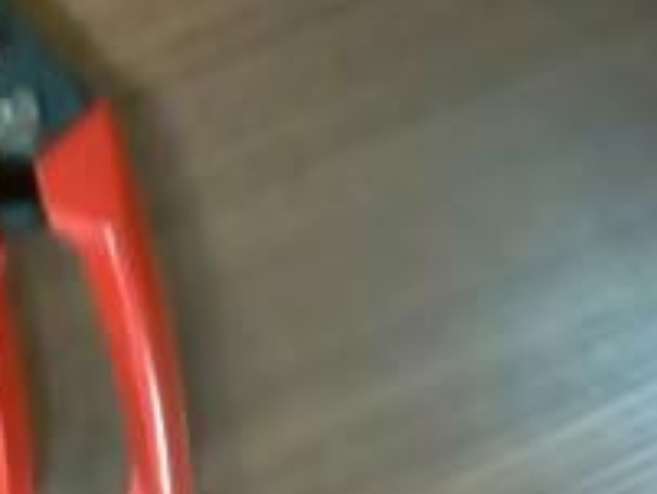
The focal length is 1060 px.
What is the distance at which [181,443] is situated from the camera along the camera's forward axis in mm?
233

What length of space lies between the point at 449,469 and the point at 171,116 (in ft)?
0.35

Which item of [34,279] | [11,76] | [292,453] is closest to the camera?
[11,76]

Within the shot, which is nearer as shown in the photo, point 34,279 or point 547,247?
point 34,279

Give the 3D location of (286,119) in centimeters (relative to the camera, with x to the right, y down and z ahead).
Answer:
(-1.0, -2.8, 23.3)

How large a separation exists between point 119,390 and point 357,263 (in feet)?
0.20

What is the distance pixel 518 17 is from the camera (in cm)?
23.9

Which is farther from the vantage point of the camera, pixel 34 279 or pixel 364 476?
pixel 364 476

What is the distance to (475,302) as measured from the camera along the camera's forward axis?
9.97 inches

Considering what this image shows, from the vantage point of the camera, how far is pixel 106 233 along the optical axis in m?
0.21

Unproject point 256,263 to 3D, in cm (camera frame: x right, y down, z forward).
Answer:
(-1.7, 0.3, 23.9)

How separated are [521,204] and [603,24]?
4.4 cm

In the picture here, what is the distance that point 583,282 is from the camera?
258 mm

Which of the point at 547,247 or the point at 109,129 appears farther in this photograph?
the point at 547,247

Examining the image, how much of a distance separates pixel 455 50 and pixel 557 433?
9.5 centimetres

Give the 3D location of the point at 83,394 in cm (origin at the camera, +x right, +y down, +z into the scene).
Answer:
(-5.6, 3.3, 23.8)

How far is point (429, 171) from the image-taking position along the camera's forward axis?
24.3cm

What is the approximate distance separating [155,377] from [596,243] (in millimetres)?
106

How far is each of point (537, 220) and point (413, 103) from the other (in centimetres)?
4.0

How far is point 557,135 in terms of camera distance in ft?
0.81

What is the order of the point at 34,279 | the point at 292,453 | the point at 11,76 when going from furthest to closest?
the point at 292,453 → the point at 34,279 → the point at 11,76

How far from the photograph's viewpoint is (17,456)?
0.23 metres

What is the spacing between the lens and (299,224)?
239mm
